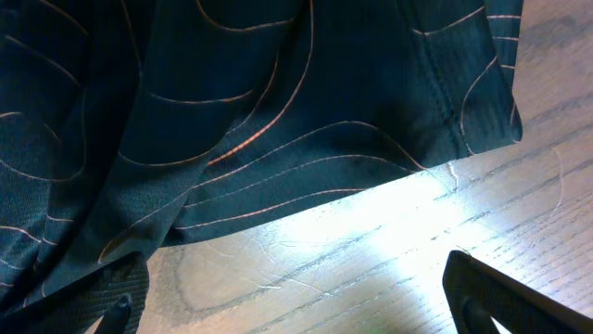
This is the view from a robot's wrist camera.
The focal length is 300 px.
1. Which is the more faraway one, point (498, 237) or point (498, 72)?
A: point (498, 237)
B: point (498, 72)
A
2. Which is the more faraway one, point (496, 267) or point (372, 43)?
A: point (372, 43)
B: point (496, 267)
B
3. I want to know how far point (17, 250) is from the camera.
A: 4.2 in
B: 6.3 in
A
4. How far from point (349, 147) is point (457, 111)?
A: 1.3 in
B: 0.6 in
A
5. Let me know the depth of point (457, 111).
A: 3.5 in
B: 7.4 in
C: 5.1 in
A
6. Straight-line distance, point (496, 267) to point (498, 72)?
A: 4.0 in
B: 5.8 in
C: 12.3 in
D: 8.5 in
A
